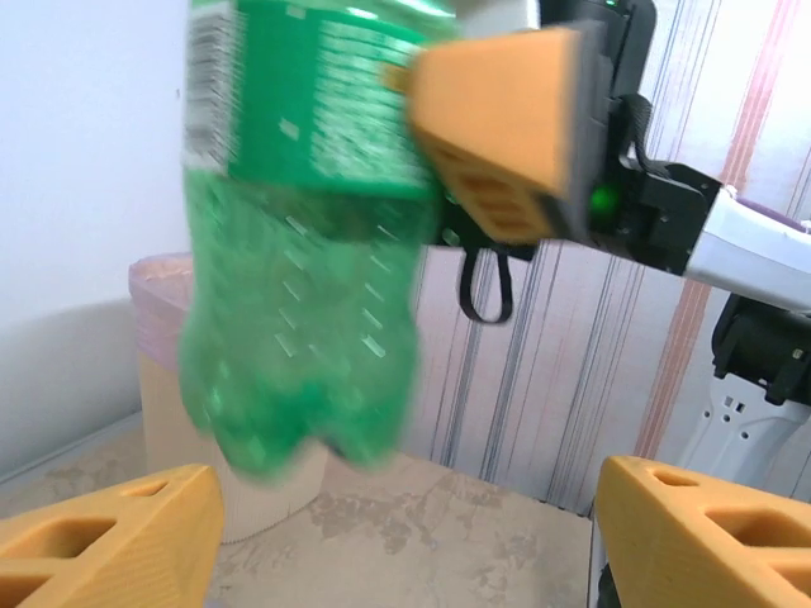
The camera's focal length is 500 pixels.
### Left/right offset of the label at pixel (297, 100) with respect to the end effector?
Around 23 millimetres to the left.

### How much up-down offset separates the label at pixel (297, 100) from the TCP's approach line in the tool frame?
It's 64 millimetres up.

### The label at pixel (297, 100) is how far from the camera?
Depth: 102 millimetres.

